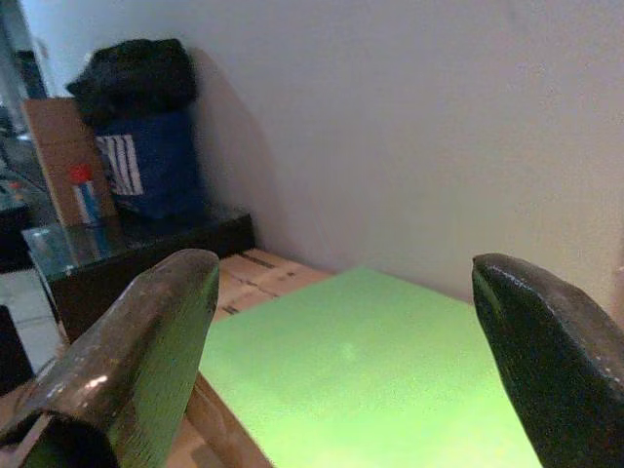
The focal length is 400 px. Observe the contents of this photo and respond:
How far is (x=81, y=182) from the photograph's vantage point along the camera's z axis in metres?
1.167

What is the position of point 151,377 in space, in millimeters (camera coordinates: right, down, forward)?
(-27, 24, 65)

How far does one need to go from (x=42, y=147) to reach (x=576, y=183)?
1.288 m

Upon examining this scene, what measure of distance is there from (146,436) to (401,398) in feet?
1.645

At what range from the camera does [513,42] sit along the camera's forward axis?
22.10 inches

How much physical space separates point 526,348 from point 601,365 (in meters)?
0.017

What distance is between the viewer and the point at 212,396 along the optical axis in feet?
1.855

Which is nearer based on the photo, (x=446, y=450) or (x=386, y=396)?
(x=446, y=450)

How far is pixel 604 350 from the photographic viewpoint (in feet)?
0.201

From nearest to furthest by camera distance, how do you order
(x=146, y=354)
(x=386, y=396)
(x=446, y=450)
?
(x=146, y=354), (x=446, y=450), (x=386, y=396)

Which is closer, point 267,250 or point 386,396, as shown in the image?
point 386,396

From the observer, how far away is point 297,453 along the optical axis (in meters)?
0.441

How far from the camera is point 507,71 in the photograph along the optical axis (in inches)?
22.75

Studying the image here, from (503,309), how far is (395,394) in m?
0.480

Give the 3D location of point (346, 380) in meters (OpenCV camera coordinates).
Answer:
(0.046, 0.206, 0.553)

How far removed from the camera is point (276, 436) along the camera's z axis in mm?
468

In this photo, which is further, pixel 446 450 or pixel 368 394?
pixel 368 394

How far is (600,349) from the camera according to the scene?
0.202 ft

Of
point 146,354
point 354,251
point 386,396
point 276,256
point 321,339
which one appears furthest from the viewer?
point 276,256

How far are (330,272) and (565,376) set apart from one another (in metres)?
0.934

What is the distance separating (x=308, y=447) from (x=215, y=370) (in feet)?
0.674

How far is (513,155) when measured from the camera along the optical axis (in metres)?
0.606

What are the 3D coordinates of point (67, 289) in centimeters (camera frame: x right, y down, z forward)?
(-54.6, 12.3, 87.3)
